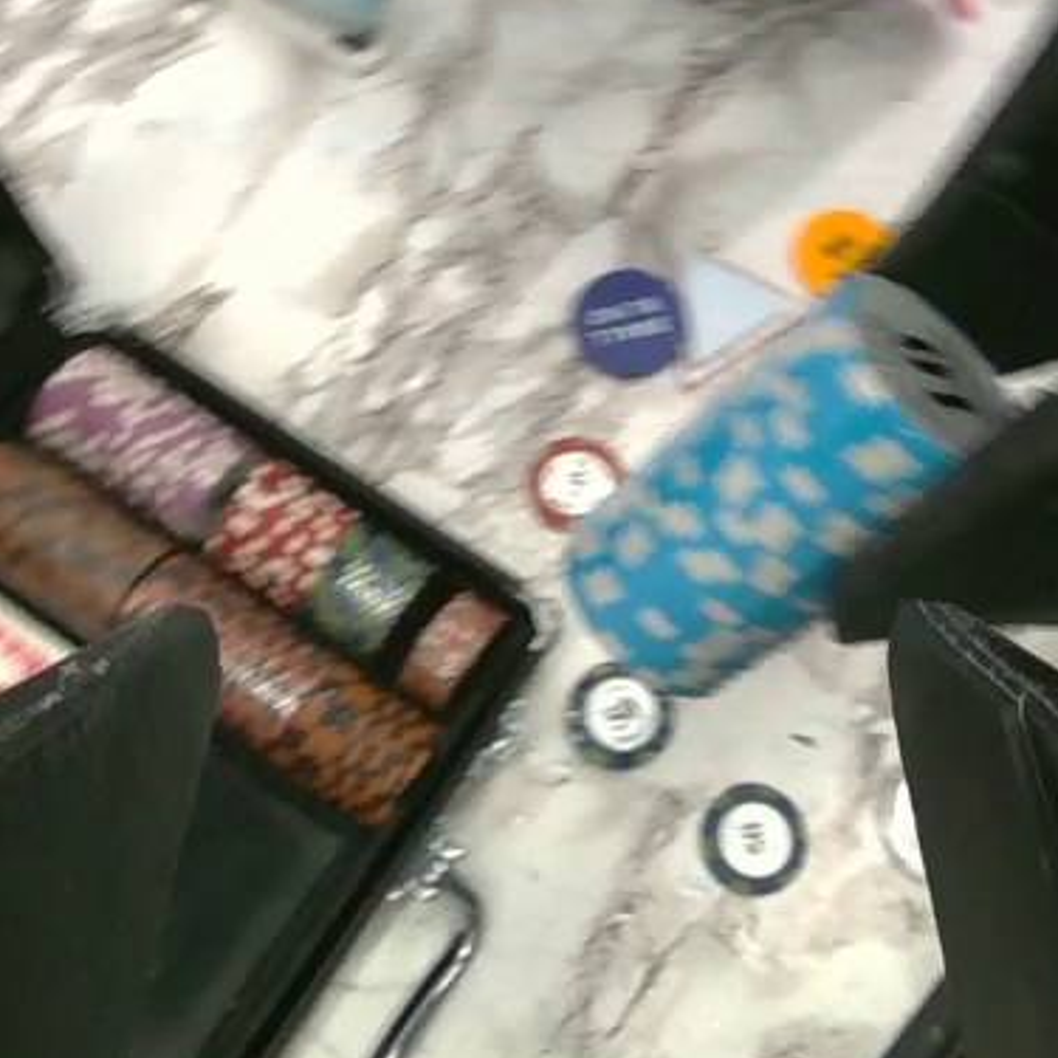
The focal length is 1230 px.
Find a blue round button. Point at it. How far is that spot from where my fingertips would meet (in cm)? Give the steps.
Where the fingertips would meet: at (557, 632), depth: about 14.9 cm
Blue round button: at (627, 308), depth: about 50.8 cm
Forward = object depth - fingertip depth = 50.8 - 14.9 = 35.9 cm
Right of the fingertips: about 1.1 cm
Down from the fingertips: about -8.8 cm
Straight-line distance = sqrt(forward^2 + right^2 + down^2) = sqrt(35.9^2 + 1.1^2 + (-8.8)^2) = 37.0 cm
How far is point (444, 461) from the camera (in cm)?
47.7
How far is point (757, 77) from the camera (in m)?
0.572
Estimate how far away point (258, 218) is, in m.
0.500
